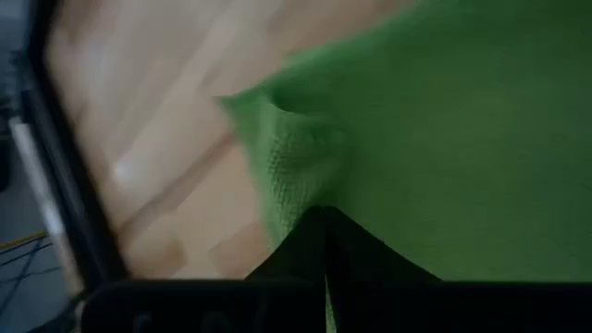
Looking through the camera, the spot at (567, 89) is about 9.0 cm away.
The depth gap between the spot at (343, 210) and the farther spot at (16, 22) is 17.2 cm.
Of the pair the spot at (502, 13) and the spot at (201, 108), the one farther out is the spot at (201, 108).
The distance of the spot at (157, 69) from the spot at (217, 277) is about 15.2 cm.
The segment joining the spot at (567, 89) and the spot at (502, 13) has a length of 3.1 cm.
Between the spot at (201, 108) and the spot at (16, 22), the distance is 28.5 cm.
The distance from the camera to the spot at (157, 69) is 21.2 cm.
The spot at (217, 277) is at a depth of 20.7 cm.
